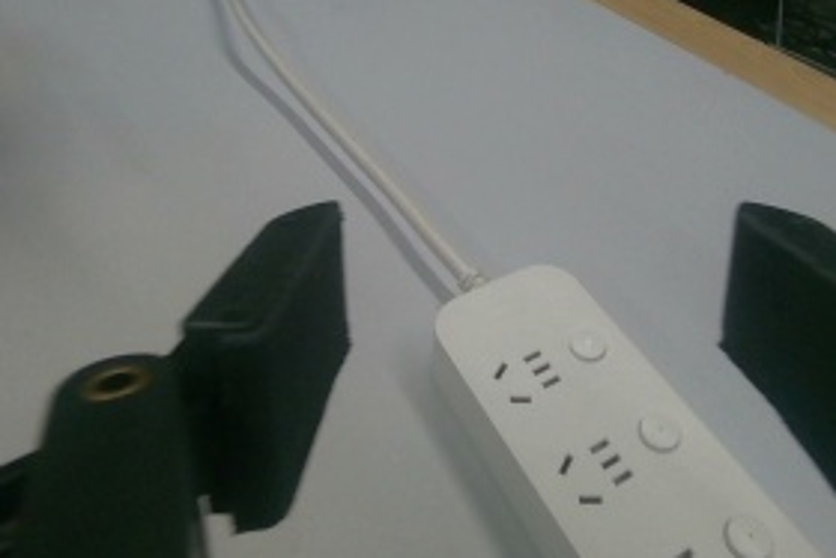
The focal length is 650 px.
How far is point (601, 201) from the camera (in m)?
0.364
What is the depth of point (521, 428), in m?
0.229
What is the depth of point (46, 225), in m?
0.324
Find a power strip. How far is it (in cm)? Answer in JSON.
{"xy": [622, 481], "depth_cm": 21.7}
